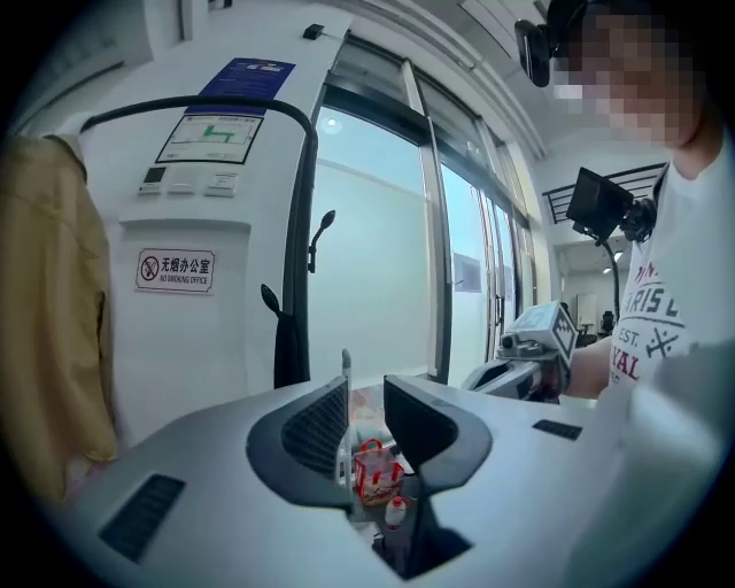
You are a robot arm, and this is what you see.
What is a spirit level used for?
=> It is used to check whether a surface is perfectly horizontal or vertical.
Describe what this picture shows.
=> A fisheye view past a gripper's dark jaws shows an office with a tan garment on a black rack, a no-smoking sign on a white wall, tall glass windows, and a person in a white printed T-shirt holding a device on the right.
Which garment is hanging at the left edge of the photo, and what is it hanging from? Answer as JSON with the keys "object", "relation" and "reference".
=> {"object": "tan garment", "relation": "hanging from", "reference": "black rack"}
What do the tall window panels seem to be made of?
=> Glass in metal frames
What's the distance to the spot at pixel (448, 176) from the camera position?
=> around 134 cm
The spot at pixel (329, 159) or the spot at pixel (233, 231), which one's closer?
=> the spot at pixel (233, 231)
